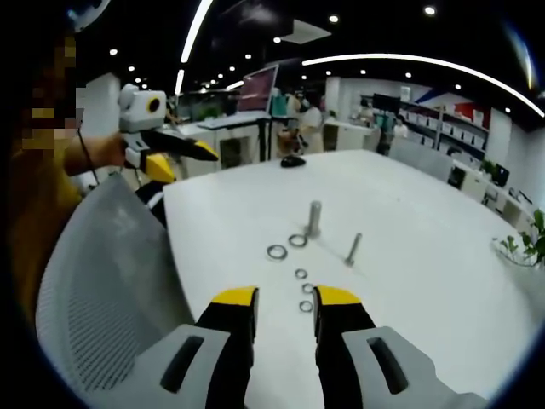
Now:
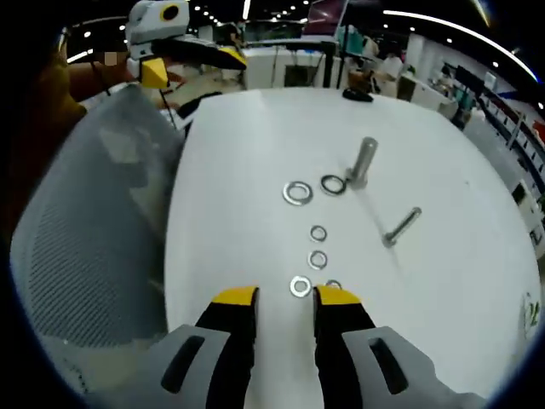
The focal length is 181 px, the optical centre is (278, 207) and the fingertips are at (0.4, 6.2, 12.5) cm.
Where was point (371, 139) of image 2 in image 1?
[317, 201]
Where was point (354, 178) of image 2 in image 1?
[311, 232]
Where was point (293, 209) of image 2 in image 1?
[277, 264]
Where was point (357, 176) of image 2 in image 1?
[312, 230]
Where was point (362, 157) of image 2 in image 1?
[313, 215]
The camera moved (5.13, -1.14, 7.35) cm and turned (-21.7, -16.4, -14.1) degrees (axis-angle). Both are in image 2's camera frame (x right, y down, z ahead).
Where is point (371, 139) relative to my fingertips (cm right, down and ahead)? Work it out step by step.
Match in image 1: (317, 201)
Lens distortion: too large to triangulate
Depth by eye: about 17.4 cm
Right of the camera: about 10.5 cm
Down from the camera: about -7.7 cm
From the fingertips = (right, down, depth) - fingertips = (10.5, -7.7, 17.4) - (0.4, 6.2, 12.5) = (10.1, -13.9, 4.9) cm
Would the fingertips close on that exact spot? no
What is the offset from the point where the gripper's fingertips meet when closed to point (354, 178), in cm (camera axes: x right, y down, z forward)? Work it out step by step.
Match in image 1: (311, 232)
Lens distortion: too large to triangulate
Depth by eye: about 21.3 cm
Right of the camera: about 9.6 cm
Down from the camera: about -3.7 cm
From the fingertips = (right, down, depth) - fingertips = (9.6, -3.7, 21.3) - (0.4, 6.2, 12.5) = (9.2, -9.9, 8.8) cm
Would the fingertips close on that exact spot? no
